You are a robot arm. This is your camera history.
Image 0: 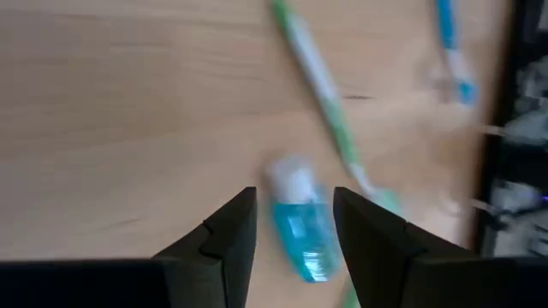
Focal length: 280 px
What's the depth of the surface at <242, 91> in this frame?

14.6 cm

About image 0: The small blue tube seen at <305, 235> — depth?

17.4 cm

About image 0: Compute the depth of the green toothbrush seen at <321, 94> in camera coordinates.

17.9 cm

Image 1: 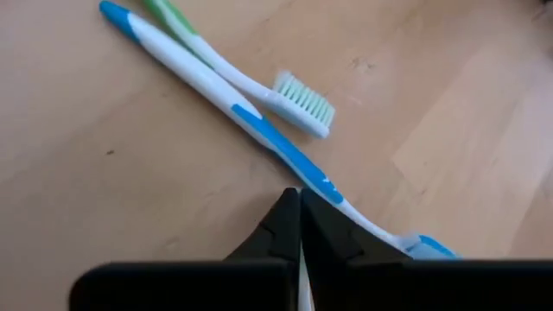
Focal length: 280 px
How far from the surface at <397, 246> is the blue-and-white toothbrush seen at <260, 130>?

8.5 cm

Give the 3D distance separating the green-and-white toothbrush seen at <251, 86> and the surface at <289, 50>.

3.3 cm

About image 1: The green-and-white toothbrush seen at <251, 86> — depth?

11.5 cm

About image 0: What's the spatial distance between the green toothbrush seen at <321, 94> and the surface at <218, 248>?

13.9 cm

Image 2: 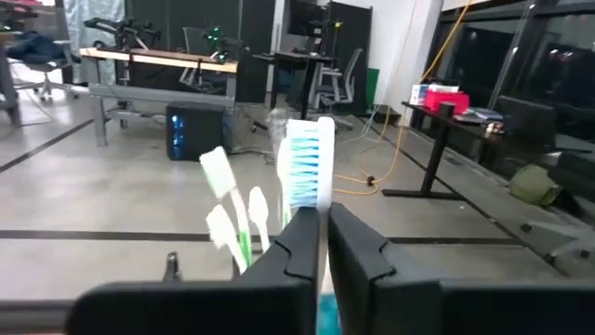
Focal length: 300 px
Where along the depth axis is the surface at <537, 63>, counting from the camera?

311.9 cm

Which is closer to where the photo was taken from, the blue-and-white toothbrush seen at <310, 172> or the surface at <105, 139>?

the blue-and-white toothbrush seen at <310, 172>

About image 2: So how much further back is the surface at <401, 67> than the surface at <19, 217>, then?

313.5 cm

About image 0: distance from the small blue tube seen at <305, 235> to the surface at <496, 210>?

37.7 cm

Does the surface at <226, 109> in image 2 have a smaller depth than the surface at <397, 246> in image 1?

no

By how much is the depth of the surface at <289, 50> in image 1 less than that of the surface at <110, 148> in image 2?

252.6 cm

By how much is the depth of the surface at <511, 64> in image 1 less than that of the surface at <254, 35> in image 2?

416.7 cm

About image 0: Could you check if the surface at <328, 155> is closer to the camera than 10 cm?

no

